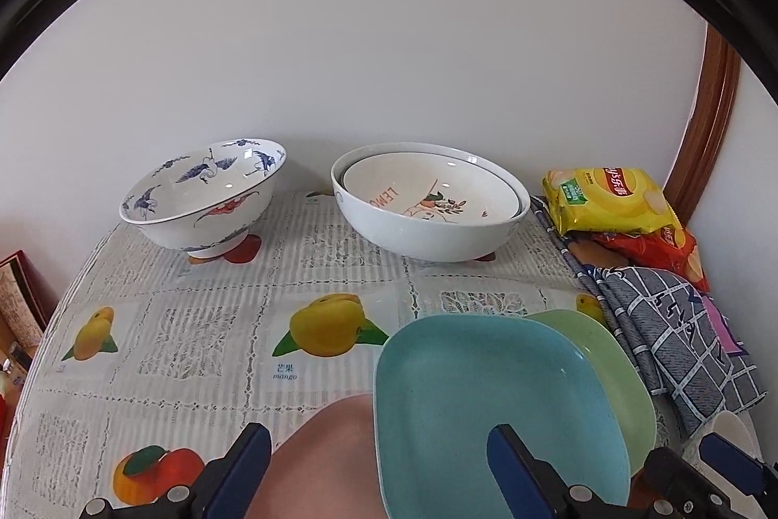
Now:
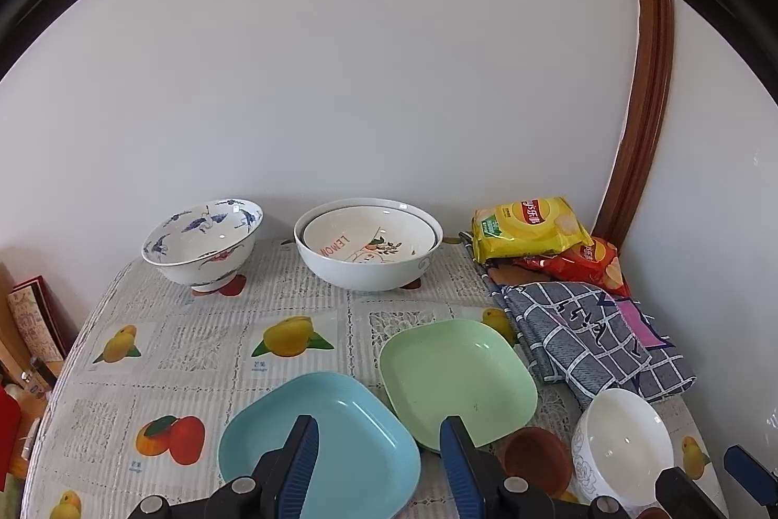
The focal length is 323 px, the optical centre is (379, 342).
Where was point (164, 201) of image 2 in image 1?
[156, 148]
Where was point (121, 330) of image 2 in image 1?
[95, 314]
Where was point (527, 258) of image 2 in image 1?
[608, 235]
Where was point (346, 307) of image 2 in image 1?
[406, 282]
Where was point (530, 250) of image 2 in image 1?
[615, 225]
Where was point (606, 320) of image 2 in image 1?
[695, 319]
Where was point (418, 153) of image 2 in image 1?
[484, 95]
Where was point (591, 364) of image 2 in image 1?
[704, 379]
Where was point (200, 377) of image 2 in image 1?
[196, 387]
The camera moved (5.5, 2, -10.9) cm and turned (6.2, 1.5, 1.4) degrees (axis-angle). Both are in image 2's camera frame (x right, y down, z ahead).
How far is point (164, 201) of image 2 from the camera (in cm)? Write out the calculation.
Same point in image 1: (156, 148)
Lens distortion: too large to triangulate
Depth ≈ 41.8 cm
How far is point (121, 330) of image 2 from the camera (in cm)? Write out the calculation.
Same point in image 1: (95, 314)
Lens distortion: too large to triangulate
Depth ≈ 34.2 cm
